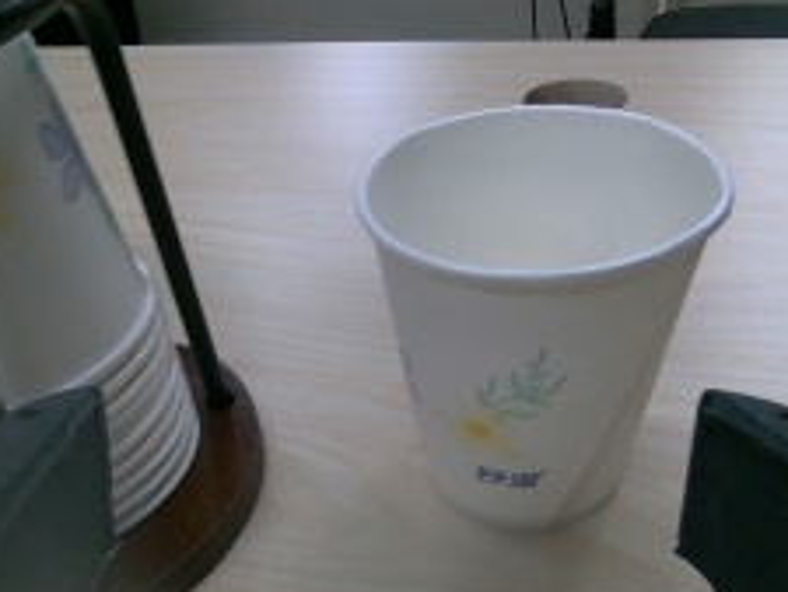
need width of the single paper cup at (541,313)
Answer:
To fit around the single paper cup at (541,313), the fingers should spread 6.5 cm.
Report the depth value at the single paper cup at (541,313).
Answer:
The distance between the lens and the single paper cup at (541,313) is 13.5 cm.
